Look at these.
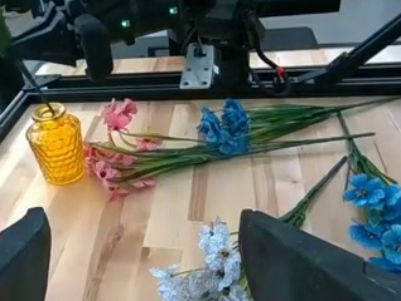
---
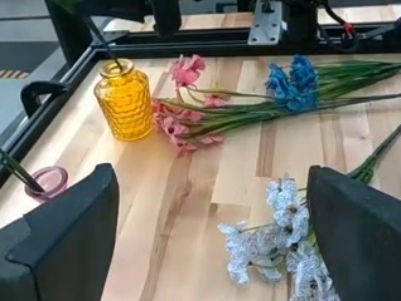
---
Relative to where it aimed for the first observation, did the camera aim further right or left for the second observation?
left
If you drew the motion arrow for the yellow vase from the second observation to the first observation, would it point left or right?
left
